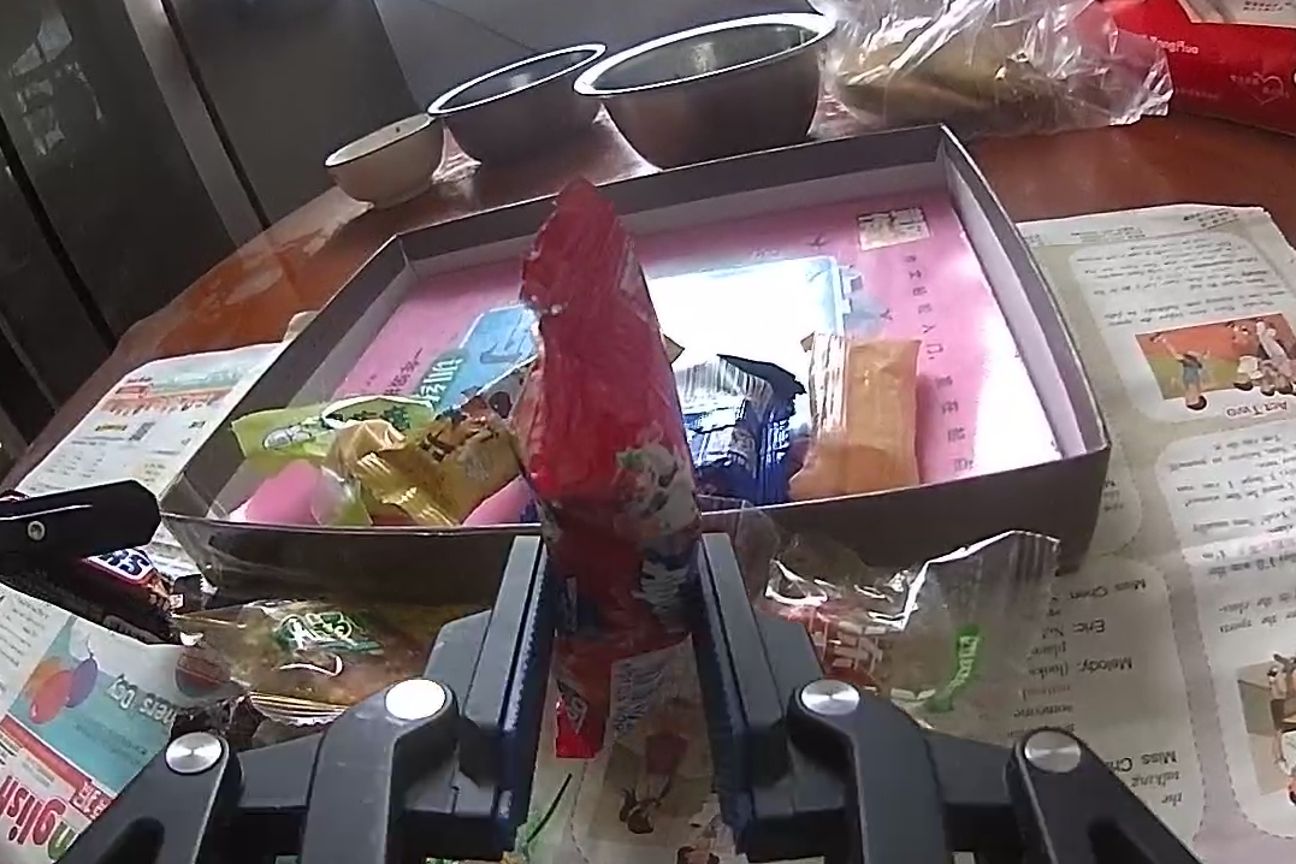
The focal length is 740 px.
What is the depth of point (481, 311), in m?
0.356
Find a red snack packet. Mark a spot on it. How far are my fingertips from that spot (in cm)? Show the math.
Where the fingertips would meet: at (632, 570), depth ≈ 12.9 cm
Red snack packet: at (597, 418), depth ≈ 9.6 cm
Ahead = object depth - fingertip depth = 9.6 - 12.9 = -3.3 cm
Right of the fingertips ≈ -0.5 cm
Down from the fingertips ≈ -3.0 cm
Distance = √(ahead² + right² + down²) = √((-3.3)² + (-0.5)² + (-3.0)²) = 4.5 cm
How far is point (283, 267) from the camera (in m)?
0.589
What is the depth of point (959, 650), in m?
0.133
